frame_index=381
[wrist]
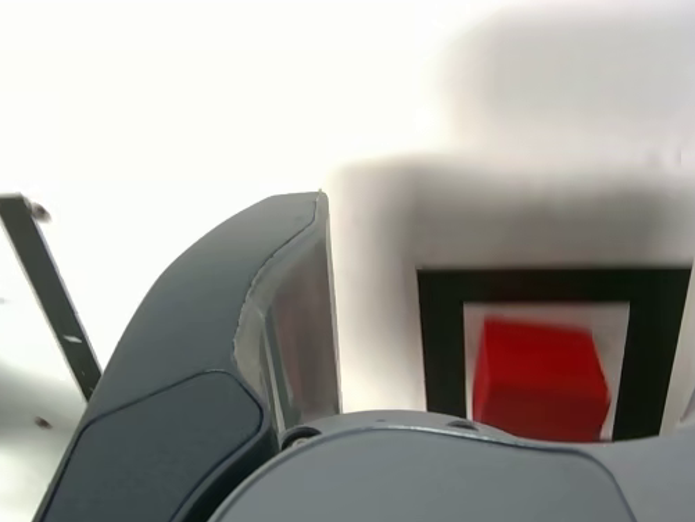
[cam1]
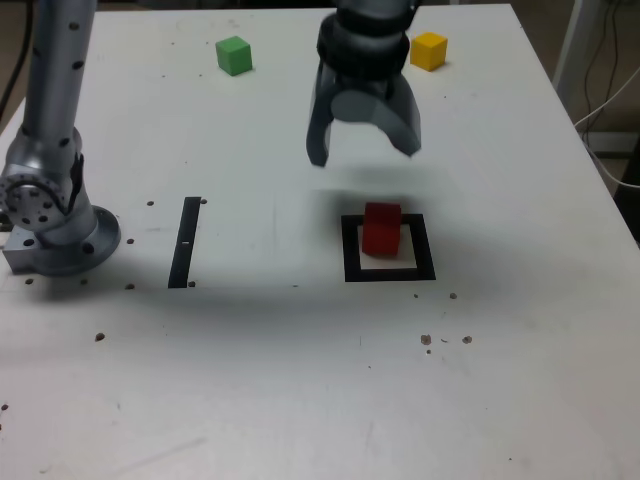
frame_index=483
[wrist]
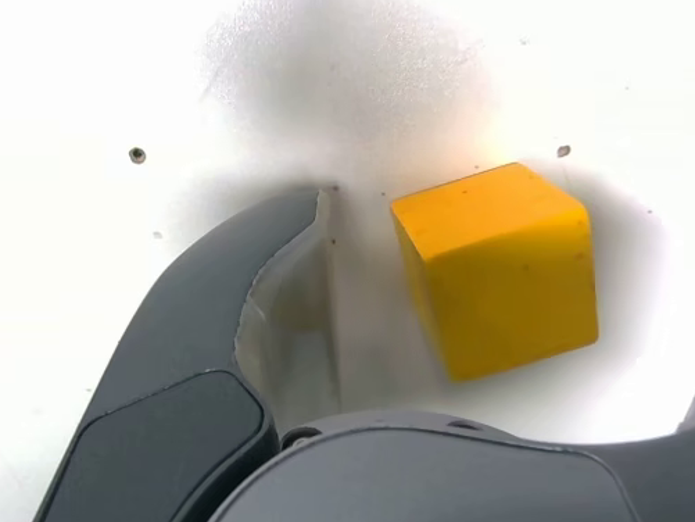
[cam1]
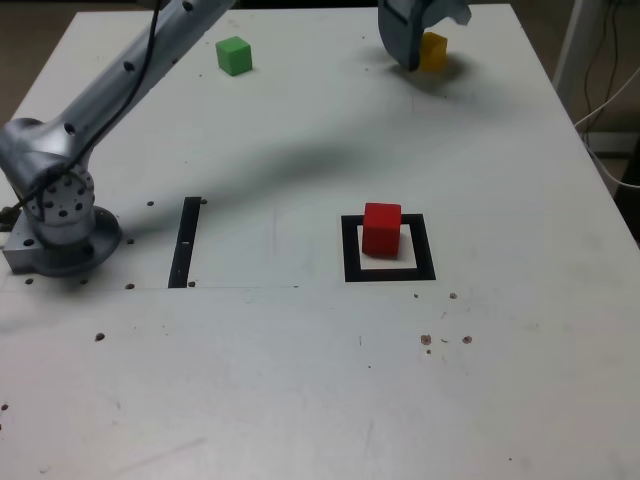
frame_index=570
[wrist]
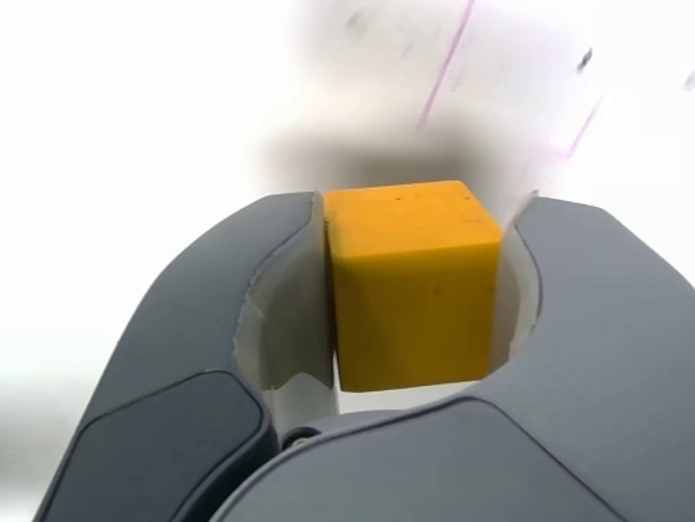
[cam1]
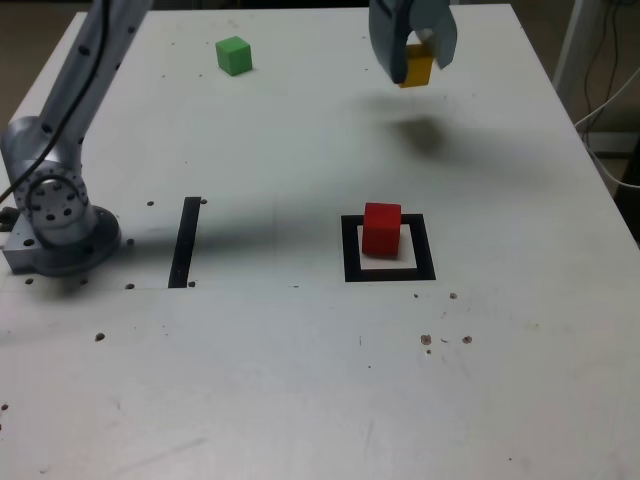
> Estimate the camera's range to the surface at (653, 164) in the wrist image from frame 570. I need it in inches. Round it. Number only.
9
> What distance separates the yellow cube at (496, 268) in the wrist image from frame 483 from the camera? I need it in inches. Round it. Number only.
5
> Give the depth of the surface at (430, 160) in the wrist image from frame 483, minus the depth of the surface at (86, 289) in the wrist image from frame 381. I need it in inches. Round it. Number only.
-4
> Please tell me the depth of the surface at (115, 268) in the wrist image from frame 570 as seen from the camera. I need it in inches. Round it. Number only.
9
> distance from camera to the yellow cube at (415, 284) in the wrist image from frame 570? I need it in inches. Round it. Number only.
4
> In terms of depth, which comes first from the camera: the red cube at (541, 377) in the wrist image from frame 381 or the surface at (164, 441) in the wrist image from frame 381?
surface at (164, 441) in the wrist image from frame 381
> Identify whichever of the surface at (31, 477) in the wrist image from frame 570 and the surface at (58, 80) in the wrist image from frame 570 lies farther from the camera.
surface at (31, 477) in the wrist image from frame 570
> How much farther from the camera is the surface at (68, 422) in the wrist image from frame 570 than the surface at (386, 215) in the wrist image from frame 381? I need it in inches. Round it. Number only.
3
